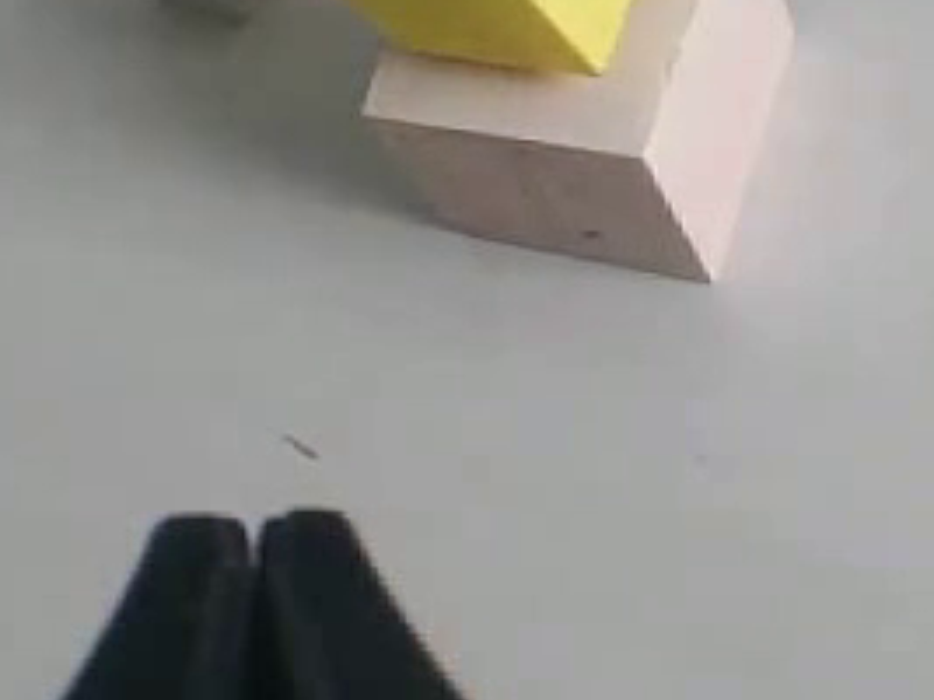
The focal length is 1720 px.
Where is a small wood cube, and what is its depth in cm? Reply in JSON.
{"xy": [624, 169], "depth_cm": 42.7}
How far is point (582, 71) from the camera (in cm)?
41.7
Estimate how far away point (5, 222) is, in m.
0.601
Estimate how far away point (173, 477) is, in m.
0.524
